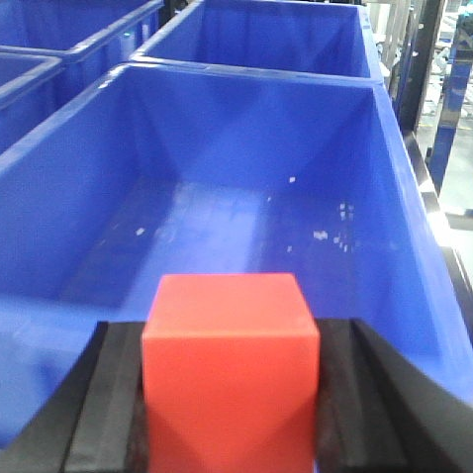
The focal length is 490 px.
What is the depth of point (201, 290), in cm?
11.0
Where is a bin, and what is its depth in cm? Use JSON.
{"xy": [32, 286], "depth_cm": 45.6}
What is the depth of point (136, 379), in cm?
9.0
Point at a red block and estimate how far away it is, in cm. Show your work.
Pixel: (232, 365)
Edges: (142, 374), (319, 374)
Span in the image = 319 - 142 = 177 px
Physical span: about 3.4 cm
Distance from the camera = focal length * physical span / span in the image = 490 * 3.4 / 177 = 9.4 cm
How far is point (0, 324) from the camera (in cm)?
26.2
